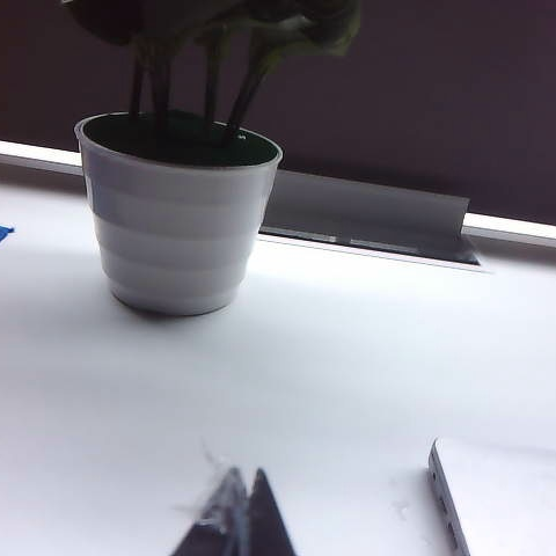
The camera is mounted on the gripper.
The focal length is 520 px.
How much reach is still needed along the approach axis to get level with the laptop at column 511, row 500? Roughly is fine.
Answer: 5 in
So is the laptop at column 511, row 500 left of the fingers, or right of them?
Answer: Right
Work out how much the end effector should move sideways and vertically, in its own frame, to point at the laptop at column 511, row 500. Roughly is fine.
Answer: Right 5 in, then down 7 in
